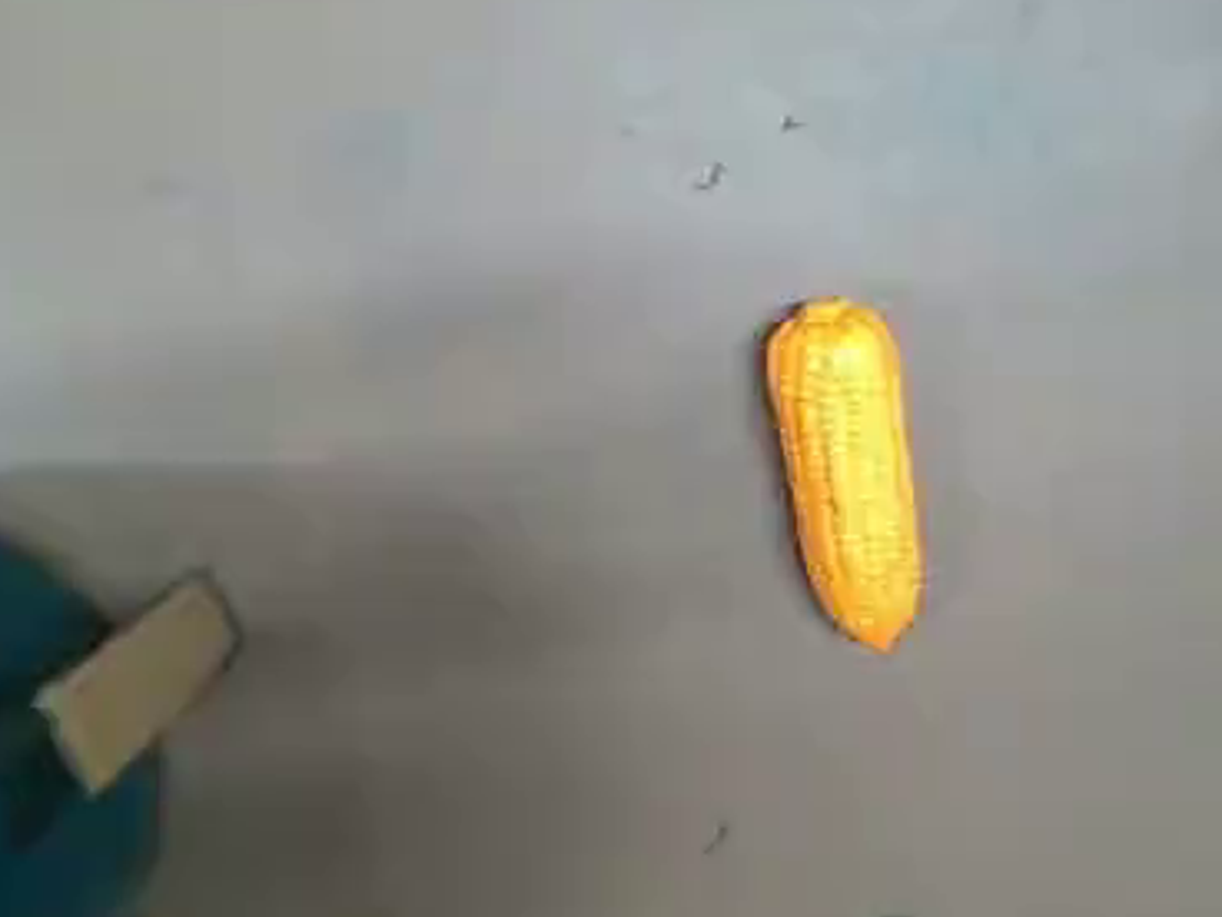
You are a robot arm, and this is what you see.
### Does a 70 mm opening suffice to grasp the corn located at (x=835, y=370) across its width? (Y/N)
Y

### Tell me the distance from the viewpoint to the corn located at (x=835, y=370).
45.0 cm

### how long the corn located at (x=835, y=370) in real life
12.9 cm

